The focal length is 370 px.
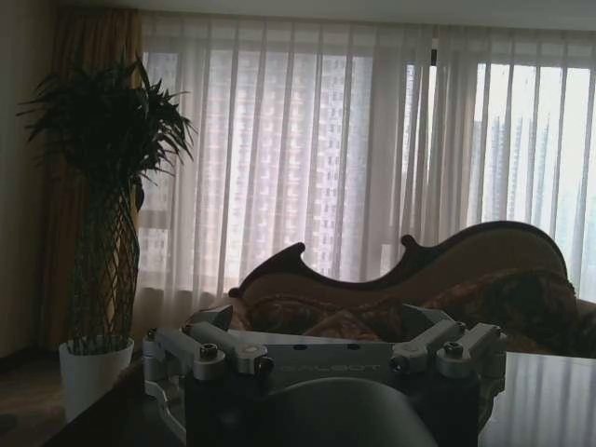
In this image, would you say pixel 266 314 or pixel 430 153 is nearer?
pixel 266 314

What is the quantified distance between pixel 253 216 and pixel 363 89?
110.4 centimetres

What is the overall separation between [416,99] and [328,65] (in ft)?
2.04

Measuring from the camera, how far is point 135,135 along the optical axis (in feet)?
5.51

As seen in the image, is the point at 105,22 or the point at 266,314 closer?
the point at 266,314

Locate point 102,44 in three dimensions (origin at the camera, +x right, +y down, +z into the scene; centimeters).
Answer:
(-124.0, -116.0, 230.3)

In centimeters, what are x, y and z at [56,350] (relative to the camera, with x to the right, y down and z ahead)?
(-154.6, 78.7, 231.6)

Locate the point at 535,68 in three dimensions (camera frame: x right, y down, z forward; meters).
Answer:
(1.558, -1.044, 2.384)

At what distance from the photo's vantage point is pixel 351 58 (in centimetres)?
240.3

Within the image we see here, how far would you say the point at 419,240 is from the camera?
7.882 ft

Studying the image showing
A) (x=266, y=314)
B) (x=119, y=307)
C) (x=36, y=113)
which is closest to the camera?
(x=266, y=314)

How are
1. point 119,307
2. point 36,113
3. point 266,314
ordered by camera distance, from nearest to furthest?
point 266,314, point 119,307, point 36,113

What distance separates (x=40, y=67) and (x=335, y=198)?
78.44 inches

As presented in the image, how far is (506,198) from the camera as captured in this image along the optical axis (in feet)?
7.86

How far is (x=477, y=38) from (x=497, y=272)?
1676 millimetres

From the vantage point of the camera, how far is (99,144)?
1.66m

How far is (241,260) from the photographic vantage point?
244.0 cm

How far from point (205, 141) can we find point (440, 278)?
66.68 inches

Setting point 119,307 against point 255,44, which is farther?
point 255,44

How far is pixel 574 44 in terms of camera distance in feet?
7.78

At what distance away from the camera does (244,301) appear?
1785 mm

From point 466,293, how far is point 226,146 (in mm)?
1694

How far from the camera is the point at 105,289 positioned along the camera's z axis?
1849mm
